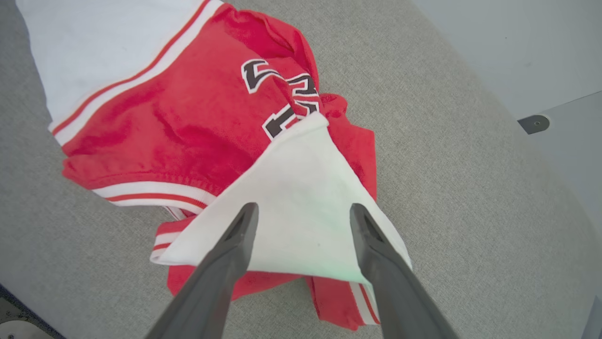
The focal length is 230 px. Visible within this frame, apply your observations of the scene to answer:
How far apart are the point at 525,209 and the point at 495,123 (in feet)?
0.368

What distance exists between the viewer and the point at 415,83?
9.63 inches

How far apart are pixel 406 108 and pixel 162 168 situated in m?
0.221

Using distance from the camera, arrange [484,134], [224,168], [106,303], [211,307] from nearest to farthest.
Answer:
[211,307], [224,168], [106,303], [484,134]

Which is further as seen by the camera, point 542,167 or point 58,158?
point 542,167

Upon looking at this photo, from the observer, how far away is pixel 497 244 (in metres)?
0.249

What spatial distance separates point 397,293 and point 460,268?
221mm

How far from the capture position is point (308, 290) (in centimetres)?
18.5

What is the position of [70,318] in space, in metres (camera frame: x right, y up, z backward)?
(-0.169, -0.111, -0.160)

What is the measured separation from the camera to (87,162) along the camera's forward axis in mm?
141

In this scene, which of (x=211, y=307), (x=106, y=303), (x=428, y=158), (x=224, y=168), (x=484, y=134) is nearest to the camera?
(x=211, y=307)

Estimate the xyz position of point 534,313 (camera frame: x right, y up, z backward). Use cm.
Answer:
(28.4, -17.5, -26.0)

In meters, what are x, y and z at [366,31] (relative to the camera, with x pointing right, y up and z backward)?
(0.069, 0.141, -0.237)

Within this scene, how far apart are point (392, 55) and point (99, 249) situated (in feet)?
1.015

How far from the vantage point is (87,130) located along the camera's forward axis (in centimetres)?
15.3

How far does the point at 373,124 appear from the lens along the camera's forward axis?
0.720 feet

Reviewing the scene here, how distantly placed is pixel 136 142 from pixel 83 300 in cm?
12.5

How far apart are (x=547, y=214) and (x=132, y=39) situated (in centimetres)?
49.8

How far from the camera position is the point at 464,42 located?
0.435m

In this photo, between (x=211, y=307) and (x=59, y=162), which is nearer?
(x=211, y=307)

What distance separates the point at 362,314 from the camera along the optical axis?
147 millimetres

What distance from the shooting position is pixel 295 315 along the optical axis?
182 mm
